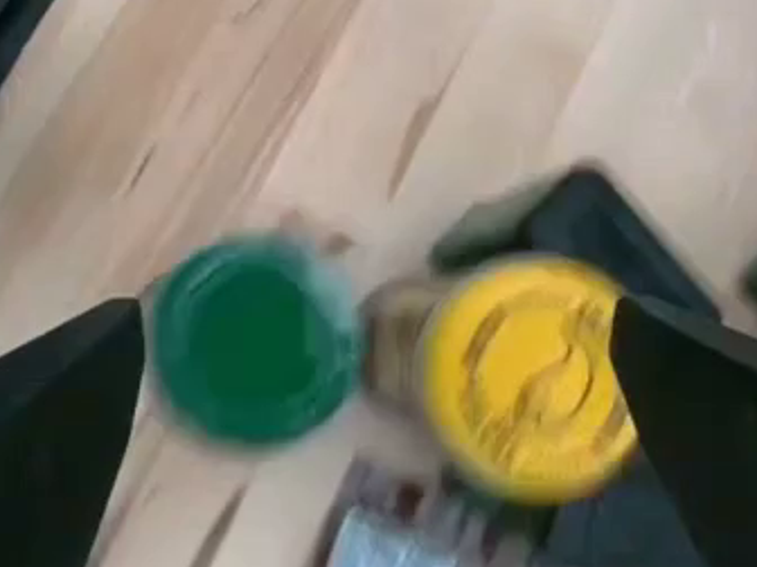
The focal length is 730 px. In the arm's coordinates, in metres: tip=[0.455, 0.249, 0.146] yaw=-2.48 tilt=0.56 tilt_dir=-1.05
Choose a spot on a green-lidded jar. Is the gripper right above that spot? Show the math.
Green-lidded jar: at (253, 311)
Where the gripper would land: (351, 343)
Error right in the image ≈ -0.019 m
Error up in the image ≈ 0.006 m
Image right, in the arm's axes = (cos(yaw), sin(yaw)) = (cos(-2.48), sin(-2.48)) = (-0.789, -0.614)
Image up, in the arm's axes = (-sin(yaw), cos(yaw)) = (0.614, -0.789)
Move = error right × image right + error up × image up = -0.019 × (-0.789, -0.614) + 0.006 × (0.614, -0.789) = (0.019, 0.007) m
New position = tip + move = (0.455, 0.249) + (0.019, 0.007) = (0.474, 0.256) m
Distance to move = √(0.019² + 0.007²) = 0.02025 m
Lined up (within 0.02 m)? 0.02025 ≥ 0.02, so no
